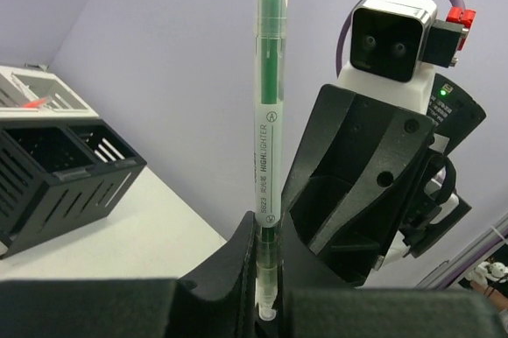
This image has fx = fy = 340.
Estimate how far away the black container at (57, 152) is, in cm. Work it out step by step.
Real span ≈ 15.9 cm
Edges: (73, 120), (73, 228)
Span in the image = 228 - 120 = 108 px
Depth = focal length * real span / span in the image = 340 * 15.9 / 108 = 50.1 cm
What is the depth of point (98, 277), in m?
0.485
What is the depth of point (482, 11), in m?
0.657
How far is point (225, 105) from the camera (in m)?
0.790
